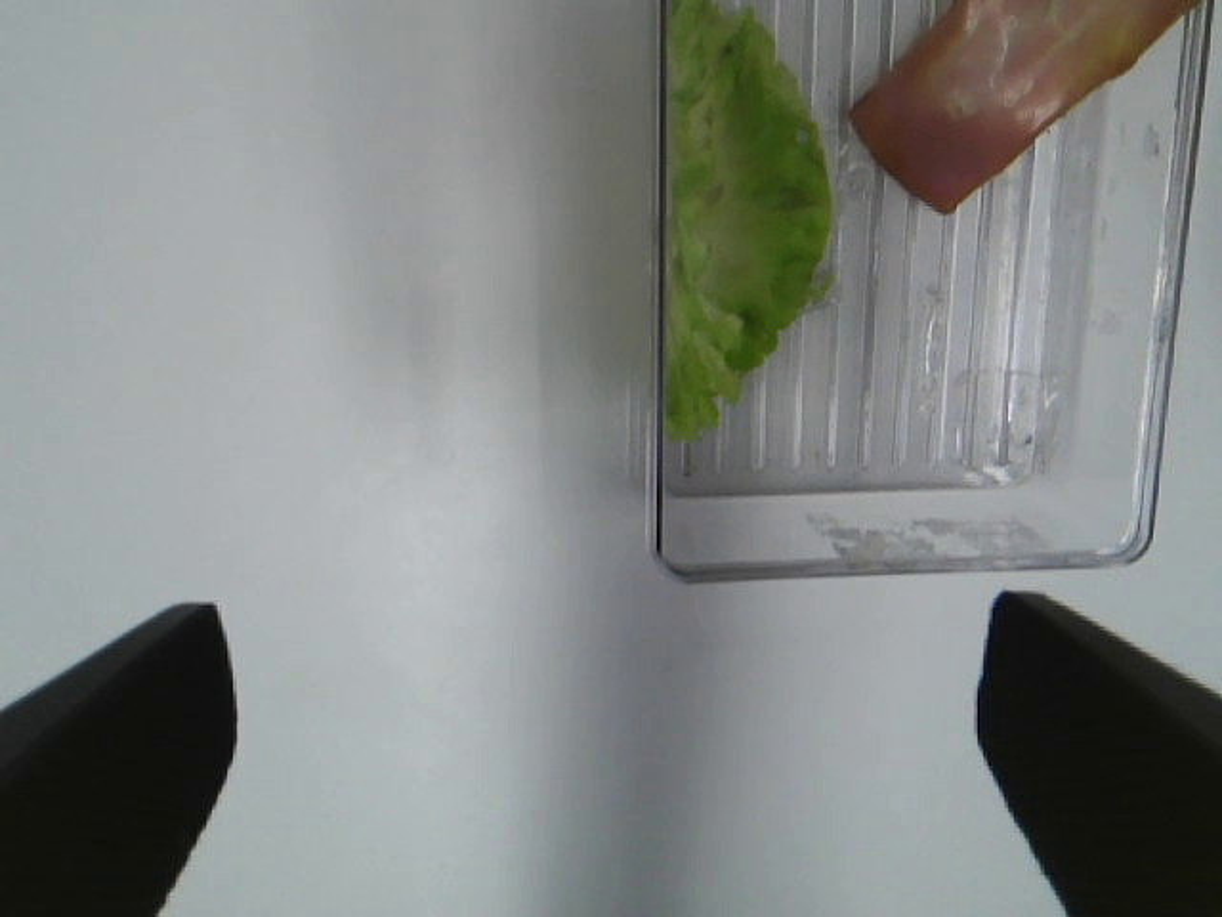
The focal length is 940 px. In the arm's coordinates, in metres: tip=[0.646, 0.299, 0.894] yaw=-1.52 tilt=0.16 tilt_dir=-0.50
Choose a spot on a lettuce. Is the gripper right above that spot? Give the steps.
Lettuce: at (749, 167)
Spot straight below the gripper: (551, 397)
Offset right in the image ≈ 0.054 m
Offset up in the image ≈ 0.067 m
Image right, in the arm's axes = (cos(yaw), sin(yaw)) = (cos(-1.52), sin(-1.52)) = (0.051, -0.999)
Image up, in the arm's axes = (-sin(yaw), cos(yaw)) = (0.999, 0.051)
Move = offset right × image right + offset up × image up = 0.054 × (0.051, -0.999) + 0.067 × (0.999, 0.051) = (0.070, -0.051) m
New position = tip + move = (0.646, 0.299) + (0.070, -0.051) = (0.716, 0.248) m
Length of the move = √(0.070² + (-0.051)²) = 0.087 m
Lined up (within 0.02 m)? 0.087 ≥ 0.02, so no
